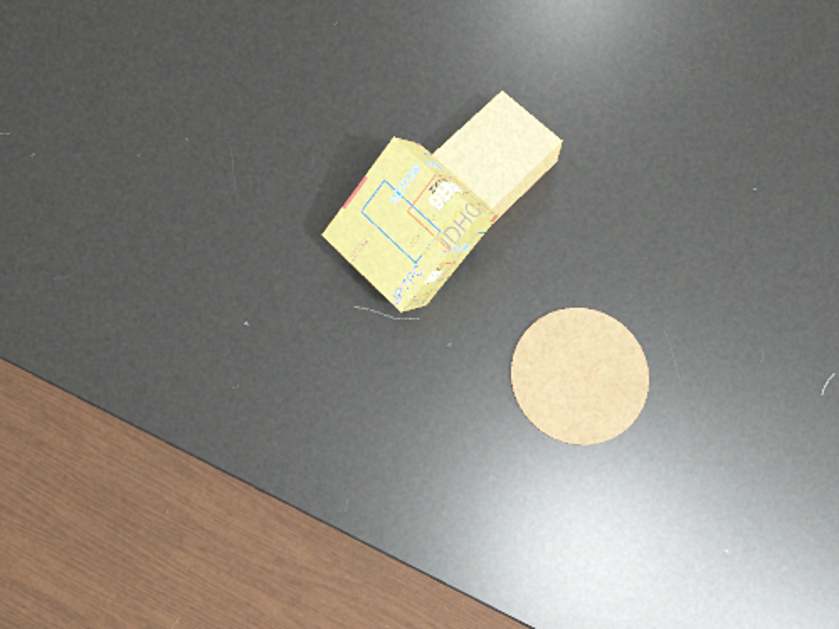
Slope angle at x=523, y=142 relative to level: 0 degrees
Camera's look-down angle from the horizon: 75 degrees
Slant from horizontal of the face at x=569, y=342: 0 degrees
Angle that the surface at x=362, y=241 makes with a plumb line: 61 degrees
